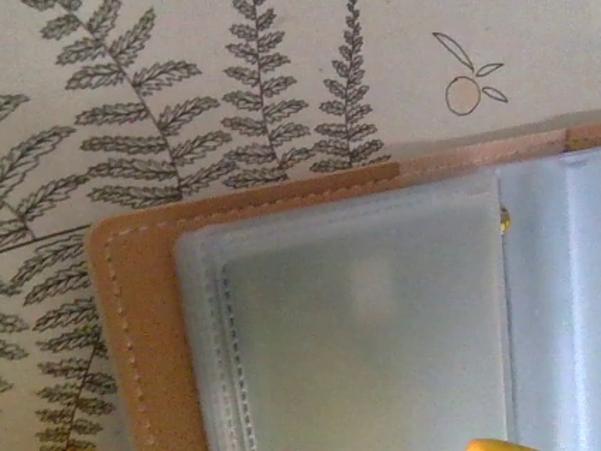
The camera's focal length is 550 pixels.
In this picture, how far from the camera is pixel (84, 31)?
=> 8.7cm
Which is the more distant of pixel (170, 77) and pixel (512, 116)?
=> Pixel (512, 116)
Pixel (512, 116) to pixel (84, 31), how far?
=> 8.7cm
